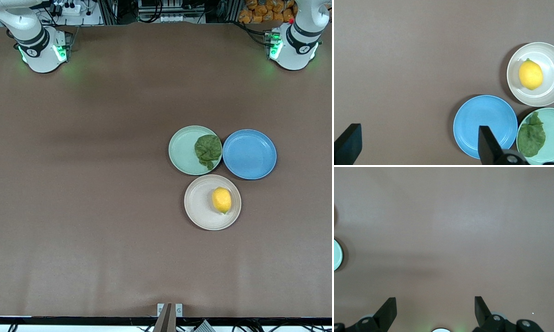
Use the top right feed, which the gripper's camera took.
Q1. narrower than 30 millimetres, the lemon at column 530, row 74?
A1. no

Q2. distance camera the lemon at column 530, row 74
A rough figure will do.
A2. It's roughly 570 millimetres from the lens.

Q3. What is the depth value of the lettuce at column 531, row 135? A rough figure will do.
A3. Maybe 612 millimetres.

